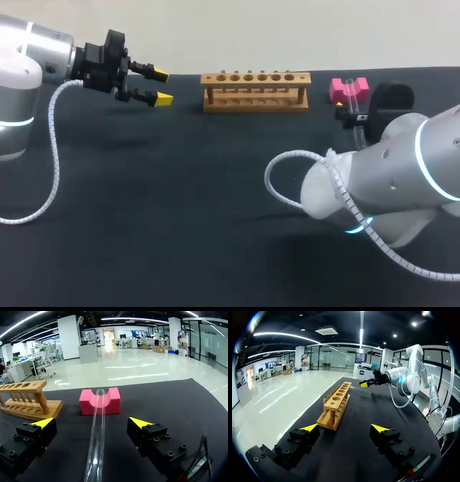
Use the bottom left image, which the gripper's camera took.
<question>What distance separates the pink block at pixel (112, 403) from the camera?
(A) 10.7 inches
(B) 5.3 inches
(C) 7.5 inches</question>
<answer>(C)</answer>
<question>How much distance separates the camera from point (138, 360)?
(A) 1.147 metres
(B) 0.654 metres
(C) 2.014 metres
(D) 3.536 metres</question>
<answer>(D)</answer>
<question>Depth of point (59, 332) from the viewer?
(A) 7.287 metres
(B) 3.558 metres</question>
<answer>(B)</answer>
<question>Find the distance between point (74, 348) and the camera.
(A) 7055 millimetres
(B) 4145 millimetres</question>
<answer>(B)</answer>
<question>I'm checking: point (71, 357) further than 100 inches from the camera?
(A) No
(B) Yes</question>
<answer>(B)</answer>
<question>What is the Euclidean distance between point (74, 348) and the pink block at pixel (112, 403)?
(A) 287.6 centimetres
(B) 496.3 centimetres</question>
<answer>(B)</answer>
